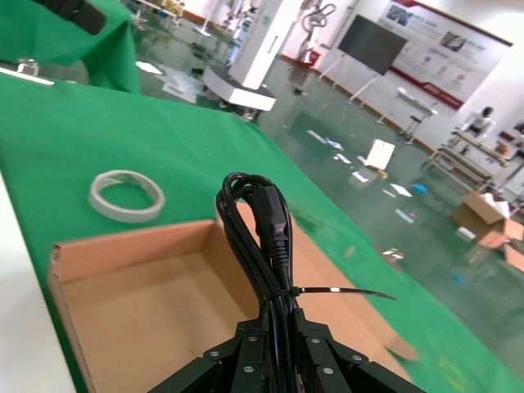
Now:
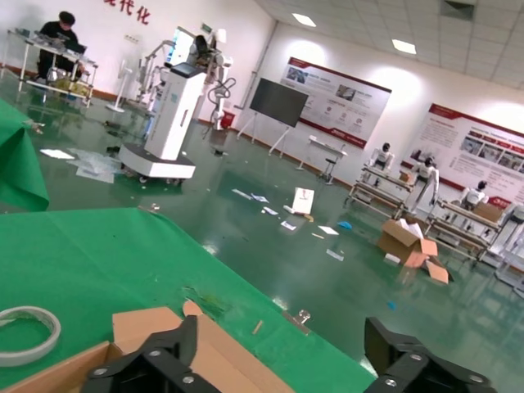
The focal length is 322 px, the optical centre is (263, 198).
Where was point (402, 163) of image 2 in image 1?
[501, 133]
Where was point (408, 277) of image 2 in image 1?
[479, 256]
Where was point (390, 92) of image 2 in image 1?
[510, 46]
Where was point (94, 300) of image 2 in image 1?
[193, 185]
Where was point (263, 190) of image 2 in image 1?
[338, 137]
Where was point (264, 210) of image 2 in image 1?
[337, 157]
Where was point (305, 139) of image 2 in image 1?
[393, 91]
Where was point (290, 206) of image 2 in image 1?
[364, 158]
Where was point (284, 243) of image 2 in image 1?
[353, 193]
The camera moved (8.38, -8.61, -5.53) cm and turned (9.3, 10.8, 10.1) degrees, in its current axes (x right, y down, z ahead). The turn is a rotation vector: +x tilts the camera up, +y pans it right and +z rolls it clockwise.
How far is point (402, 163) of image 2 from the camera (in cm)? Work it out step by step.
In image 1: (501, 133)
Lens distortion: small
Without the rotation = (501, 133) rotated by (-9.3, -10.8, -10.1) degrees = (405, 160)
Parallax in x = 405 - 402 = 3 px, too small to triangulate
Estimated depth ~ 764.1 cm
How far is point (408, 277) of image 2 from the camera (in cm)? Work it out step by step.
In image 1: (479, 256)
Lens distortion: small
Without the rotation = (479, 256) rotated by (-9.3, -10.8, -10.1) degrees = (416, 271)
Parallax in x = 416 - 408 = 8 px, too small to triangulate
Estimated depth ~ 395.9 cm
